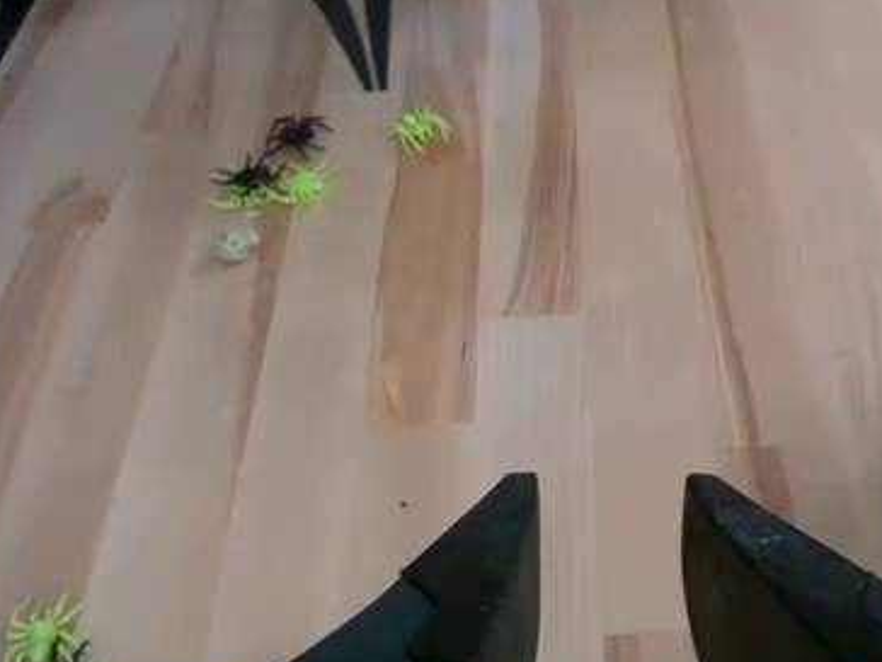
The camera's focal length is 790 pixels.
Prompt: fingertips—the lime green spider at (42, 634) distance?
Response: The gap is 24.0 cm.

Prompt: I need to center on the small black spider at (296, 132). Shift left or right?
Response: Confirmed: left.

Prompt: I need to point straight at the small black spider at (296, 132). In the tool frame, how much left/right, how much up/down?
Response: Move the gripper 13.7 cm left and 3.6 cm up.

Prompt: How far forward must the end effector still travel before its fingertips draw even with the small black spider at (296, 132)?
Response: I'd say 30.8 cm.

